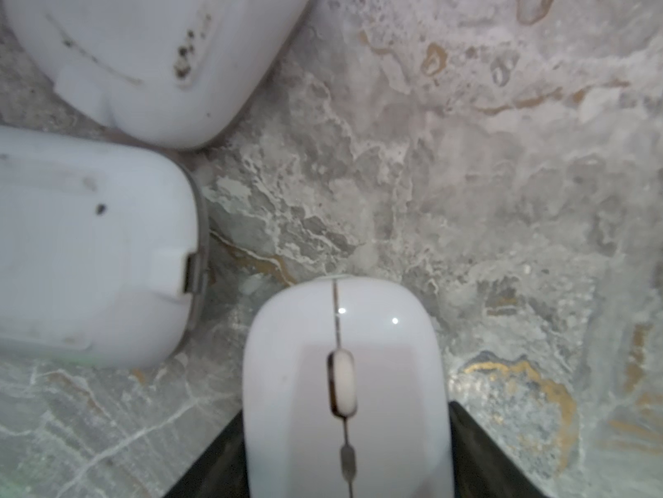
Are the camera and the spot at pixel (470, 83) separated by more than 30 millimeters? Yes.
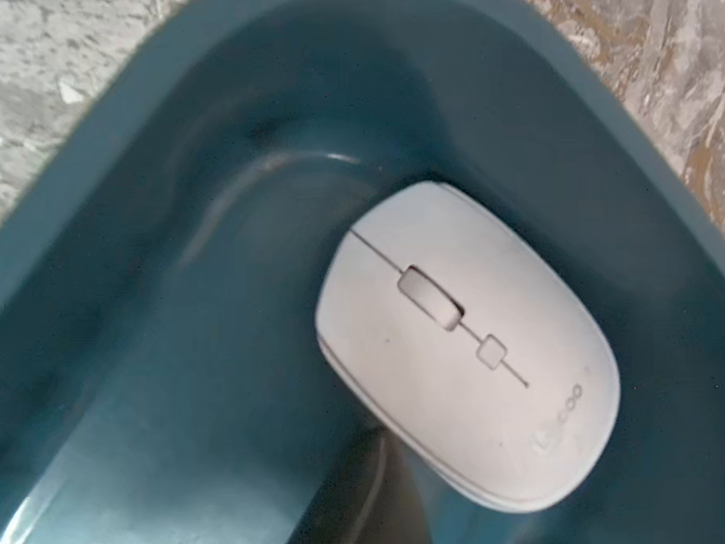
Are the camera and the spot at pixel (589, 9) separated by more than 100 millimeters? Yes.
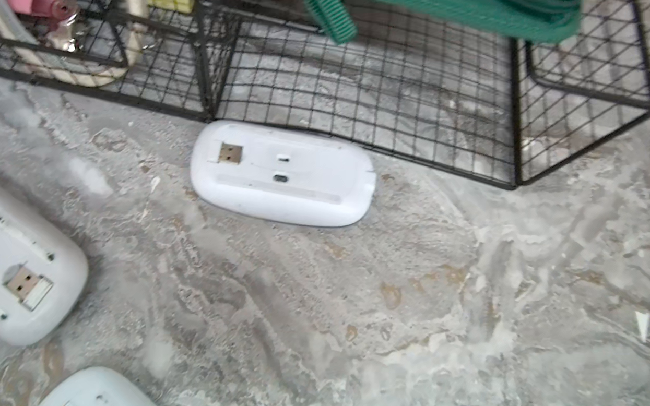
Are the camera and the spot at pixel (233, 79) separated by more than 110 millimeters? Yes.
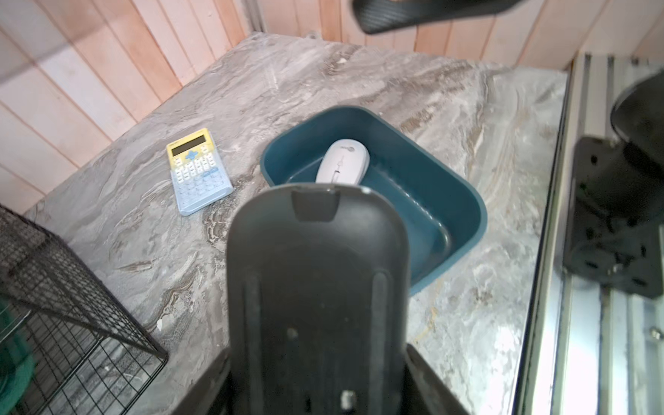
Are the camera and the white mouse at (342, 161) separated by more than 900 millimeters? No.
